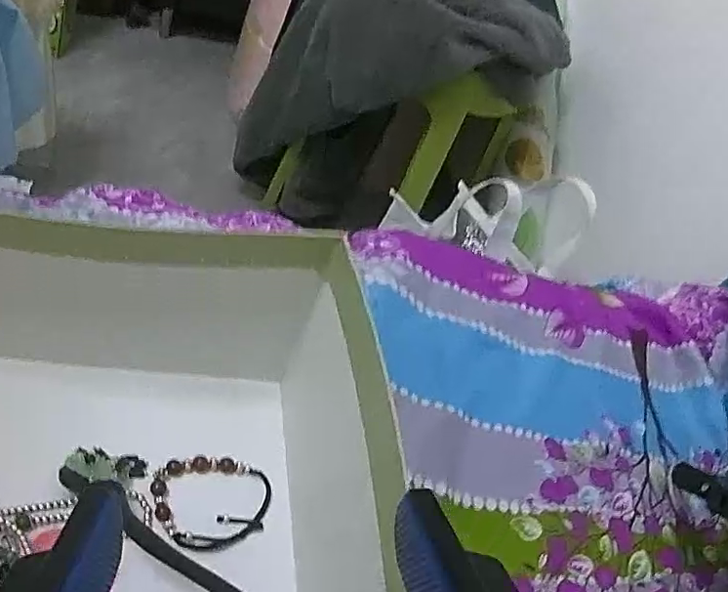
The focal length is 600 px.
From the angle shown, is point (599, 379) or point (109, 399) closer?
point (109, 399)

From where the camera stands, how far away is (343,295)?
0.246 metres

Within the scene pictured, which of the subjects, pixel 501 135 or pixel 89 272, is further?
pixel 501 135

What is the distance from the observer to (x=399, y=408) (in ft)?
1.042

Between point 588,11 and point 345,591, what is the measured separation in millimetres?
1014

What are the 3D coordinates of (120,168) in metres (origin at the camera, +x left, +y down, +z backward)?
(0.450, -0.247, -1.051)

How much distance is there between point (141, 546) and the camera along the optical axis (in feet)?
0.755

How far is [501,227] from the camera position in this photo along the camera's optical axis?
1.989ft

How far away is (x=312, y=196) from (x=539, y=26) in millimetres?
484

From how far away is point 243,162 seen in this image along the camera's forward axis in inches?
40.25

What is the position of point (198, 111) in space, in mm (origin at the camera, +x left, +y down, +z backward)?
(356, -416, -1266)

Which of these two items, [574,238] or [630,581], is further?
[574,238]

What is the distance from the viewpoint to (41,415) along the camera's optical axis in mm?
256

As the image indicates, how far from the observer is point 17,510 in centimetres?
21.9

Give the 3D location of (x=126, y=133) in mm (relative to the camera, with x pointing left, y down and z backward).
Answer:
(473, -341, -1133)

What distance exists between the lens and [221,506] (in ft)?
0.858

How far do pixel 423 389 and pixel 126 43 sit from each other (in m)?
1.423

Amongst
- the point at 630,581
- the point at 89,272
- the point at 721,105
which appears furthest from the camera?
the point at 721,105

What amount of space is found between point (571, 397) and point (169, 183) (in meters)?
0.871

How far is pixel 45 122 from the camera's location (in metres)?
0.824

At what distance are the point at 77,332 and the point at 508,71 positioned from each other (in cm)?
65.7

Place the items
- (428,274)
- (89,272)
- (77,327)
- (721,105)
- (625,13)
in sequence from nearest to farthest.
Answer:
(89,272)
(77,327)
(428,274)
(721,105)
(625,13)

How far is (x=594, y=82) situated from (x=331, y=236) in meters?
0.828
